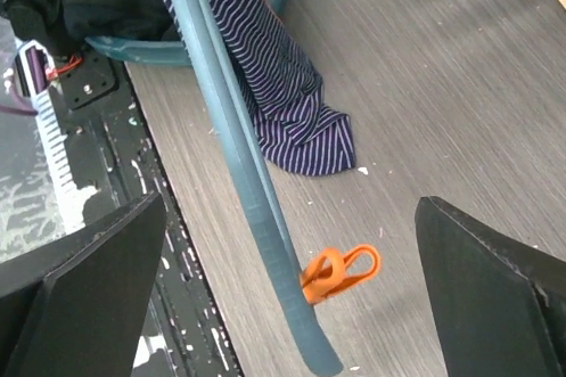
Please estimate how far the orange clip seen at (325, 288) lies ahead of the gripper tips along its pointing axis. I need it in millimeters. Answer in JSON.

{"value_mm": 17}

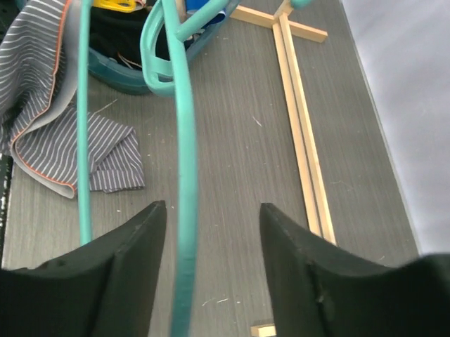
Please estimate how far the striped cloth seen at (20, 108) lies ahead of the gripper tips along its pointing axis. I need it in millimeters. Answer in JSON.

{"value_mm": 215}

